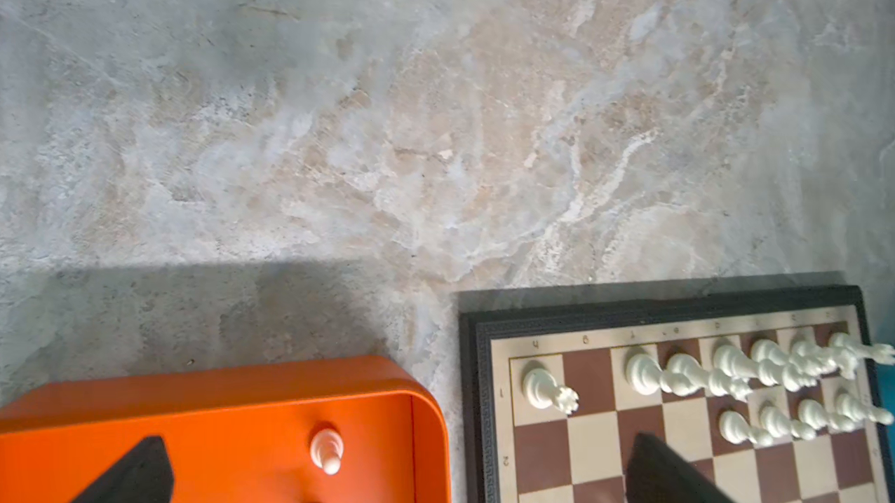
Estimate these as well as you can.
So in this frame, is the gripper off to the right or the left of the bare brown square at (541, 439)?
Left
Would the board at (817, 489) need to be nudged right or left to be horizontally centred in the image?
Left
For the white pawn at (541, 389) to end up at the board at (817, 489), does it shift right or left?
Right
